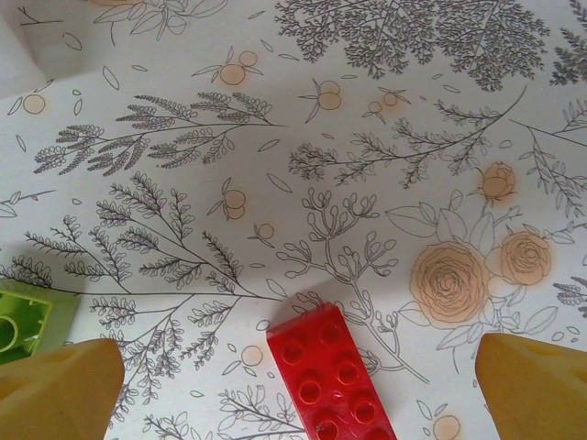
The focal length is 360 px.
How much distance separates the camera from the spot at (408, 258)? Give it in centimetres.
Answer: 16.8 centimeters
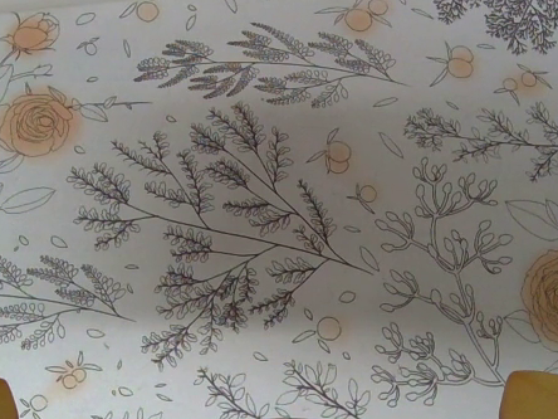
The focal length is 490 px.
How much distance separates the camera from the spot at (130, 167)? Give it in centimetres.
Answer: 19.0 centimeters
